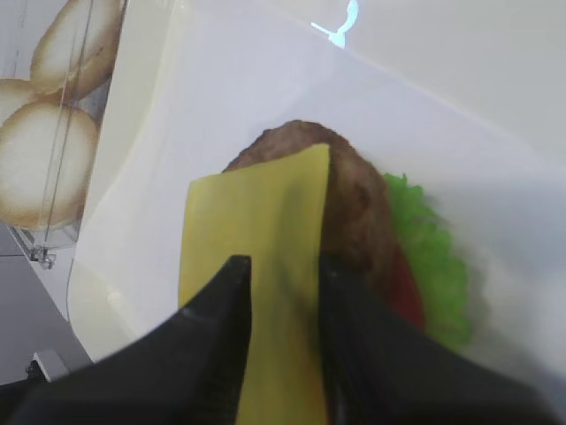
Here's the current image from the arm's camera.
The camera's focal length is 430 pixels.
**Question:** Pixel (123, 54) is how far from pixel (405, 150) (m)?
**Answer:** 0.189

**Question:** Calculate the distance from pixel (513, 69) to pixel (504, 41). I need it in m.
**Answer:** 0.010

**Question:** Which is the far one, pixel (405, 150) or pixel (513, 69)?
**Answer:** pixel (405, 150)

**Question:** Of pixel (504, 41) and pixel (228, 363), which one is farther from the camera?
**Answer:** pixel (504, 41)

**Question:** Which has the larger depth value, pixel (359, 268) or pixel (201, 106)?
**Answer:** pixel (201, 106)

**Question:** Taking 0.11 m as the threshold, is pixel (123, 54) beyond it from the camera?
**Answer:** Yep

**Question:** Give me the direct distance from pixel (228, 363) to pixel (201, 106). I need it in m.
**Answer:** 0.186

